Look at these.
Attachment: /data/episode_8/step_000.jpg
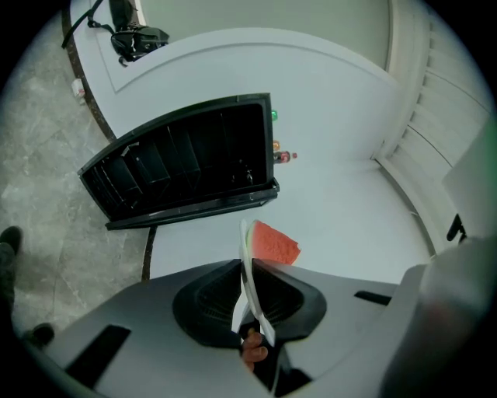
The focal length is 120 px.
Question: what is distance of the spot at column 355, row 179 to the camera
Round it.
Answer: The spot at column 355, row 179 sits 39 in from the camera.

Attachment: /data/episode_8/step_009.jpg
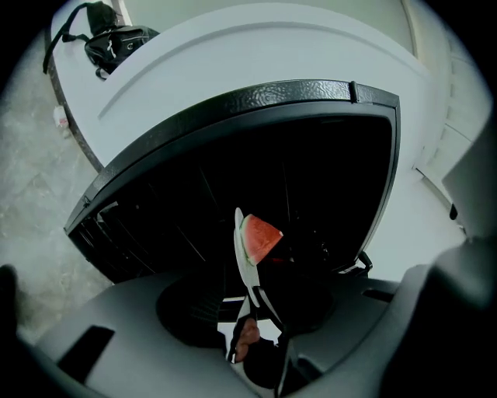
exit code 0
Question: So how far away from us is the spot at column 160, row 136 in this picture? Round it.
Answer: The depth of the spot at column 160, row 136 is 3 in.

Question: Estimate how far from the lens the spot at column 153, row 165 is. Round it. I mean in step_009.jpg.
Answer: From where the picture was taken, the spot at column 153, row 165 is about 4 in away.

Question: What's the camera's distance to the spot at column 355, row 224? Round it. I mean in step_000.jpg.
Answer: The estimated depth of the spot at column 355, row 224 from the camera is 29 in.

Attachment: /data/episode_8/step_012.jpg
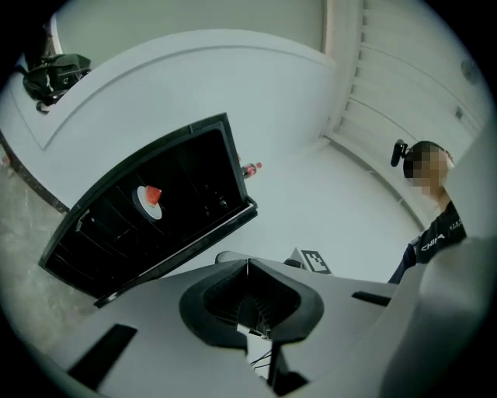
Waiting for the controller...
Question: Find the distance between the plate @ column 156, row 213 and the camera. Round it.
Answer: The distance from the camera to the plate @ column 156, row 213 is 17 in.

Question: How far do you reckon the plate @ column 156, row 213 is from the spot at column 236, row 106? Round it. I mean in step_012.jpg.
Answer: The distance of the plate @ column 156, row 213 from the spot at column 236, row 106 is about 28 in.

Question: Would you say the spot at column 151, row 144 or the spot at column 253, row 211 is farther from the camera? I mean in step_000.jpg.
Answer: Of the spot at column 151, row 144 and the spot at column 253, row 211, the one farther from the camera is the spot at column 253, row 211.

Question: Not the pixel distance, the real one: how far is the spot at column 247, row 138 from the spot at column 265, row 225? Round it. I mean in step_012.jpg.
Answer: From the spot at column 247, row 138 to the spot at column 265, row 225 it is 25 in.

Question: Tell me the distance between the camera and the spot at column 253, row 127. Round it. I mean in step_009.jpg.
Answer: The distance between the lens and the spot at column 253, row 127 is 3 in.

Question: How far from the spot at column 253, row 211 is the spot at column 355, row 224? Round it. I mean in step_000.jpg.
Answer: The real-world distance between the spot at column 355, row 224 and the spot at column 253, row 211 is approximately 33 in.

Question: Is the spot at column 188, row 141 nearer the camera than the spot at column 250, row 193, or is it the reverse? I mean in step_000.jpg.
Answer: Between the spot at column 188, row 141 and the spot at column 250, row 193, the lens is nearest to the spot at column 250, row 193.

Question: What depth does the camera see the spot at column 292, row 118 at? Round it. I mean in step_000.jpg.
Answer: Relative to the camera, the spot at column 292, row 118 sits at a depth of 26 in.

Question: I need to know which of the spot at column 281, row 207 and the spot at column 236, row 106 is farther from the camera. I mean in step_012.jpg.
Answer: Comparing how far the spot at column 281, row 207 and the spot at column 236, row 106 are from the camera, the farther is the spot at column 281, row 207.

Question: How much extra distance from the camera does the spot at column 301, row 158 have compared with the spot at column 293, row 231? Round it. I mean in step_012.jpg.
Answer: The difference in camera distance, the spot at column 301, row 158 minus the spot at column 293, row 231, is 17 in.

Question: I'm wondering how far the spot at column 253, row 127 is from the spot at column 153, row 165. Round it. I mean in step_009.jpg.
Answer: The distance from the spot at column 153, row 165 to the spot at column 253, row 127 is 4 in.

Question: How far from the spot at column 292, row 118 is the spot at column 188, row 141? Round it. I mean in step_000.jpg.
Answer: The spot at column 188, row 141 and the spot at column 292, row 118 are 27 in apart.

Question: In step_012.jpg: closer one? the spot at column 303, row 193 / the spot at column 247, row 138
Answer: For the spot at column 303, row 193 versus the spot at column 247, row 138, closer to the camera is the spot at column 247, row 138.

